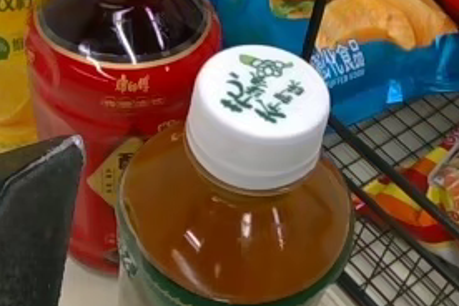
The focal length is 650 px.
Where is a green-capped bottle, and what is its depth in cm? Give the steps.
Location: (236, 212)
Edges: (121, 249), (347, 254)
Apparent span = √((347 - 121)² + (254 - 249)²) = 226 px
Real span ≈ 5.7 cm
Depth = focal length · real span / apparent span = 650 · 5.7 / 226 = 16.4 cm
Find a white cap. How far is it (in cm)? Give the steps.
Location: (258, 103)
Edges: (241, 188), (273, 49)
Apparent span = √((273 - 241)² + (188 - 49)²) = 143 px
Real span ≈ 3.3 cm
Depth = focal length · real span / apparent span = 650 · 3.3 / 143 = 15.0 cm
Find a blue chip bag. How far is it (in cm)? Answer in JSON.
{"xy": [391, 49], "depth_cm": 28.3}
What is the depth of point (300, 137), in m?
0.136
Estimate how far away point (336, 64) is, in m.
0.259
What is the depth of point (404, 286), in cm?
27.9
